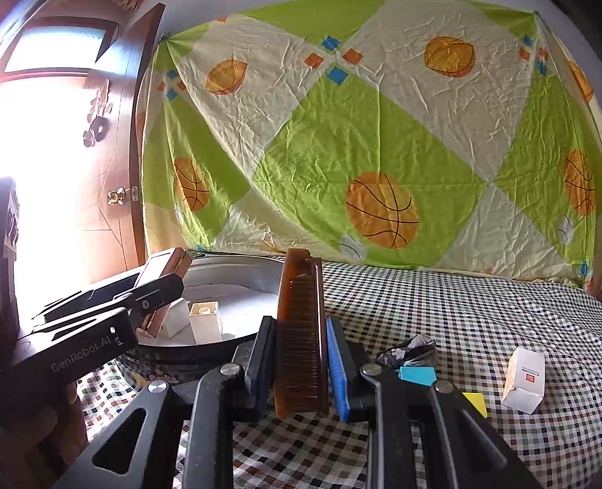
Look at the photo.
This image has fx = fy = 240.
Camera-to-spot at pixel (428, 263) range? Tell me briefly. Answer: Approximately 46.8 cm.
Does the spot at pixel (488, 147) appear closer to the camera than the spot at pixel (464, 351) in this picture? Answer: no
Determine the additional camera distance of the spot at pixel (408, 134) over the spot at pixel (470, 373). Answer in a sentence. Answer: My estimate is 23.8 cm.
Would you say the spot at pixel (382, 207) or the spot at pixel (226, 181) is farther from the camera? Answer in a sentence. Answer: I think the spot at pixel (226, 181).
